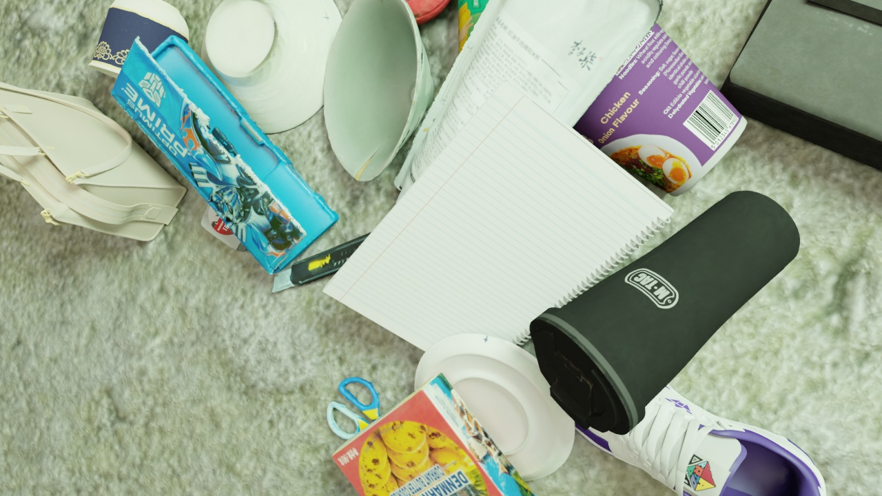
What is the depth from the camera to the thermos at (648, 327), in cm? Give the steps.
Edges: (556, 402), (763, 195)
Actual size across the view ≈ 23.0 cm
Size in the image = sqrt((763 - 556)^2 + (402 - 195)^2) = 293 px
Focal length ≈ 630 px
Distance from the camera = focal length * actual size / size in the image = 630 * 23.0 / 293 = 49.5 cm
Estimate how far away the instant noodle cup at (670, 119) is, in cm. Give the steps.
Edges: (614, 75), (719, 161)
Actual size across the view ≈ 11.3 cm
Size in the image = sqrt((719 - 614)^2 + (161 - 75)^2) = 136 px
Distance from the camera = focal length * actual size / size in the image = 630 * 11.3 / 136 = 52.3 cm
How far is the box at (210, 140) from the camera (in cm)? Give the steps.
Edges: (131, 48), (306, 248)
Actual size across the view ≈ 26.0 cm
Size in the image = sqrt((306 - 131)^2 + (248 - 48)^2) = 266 px
Distance from the camera = focal length * actual size / size in the image = 630 * 26.0 / 266 = 61.6 cm
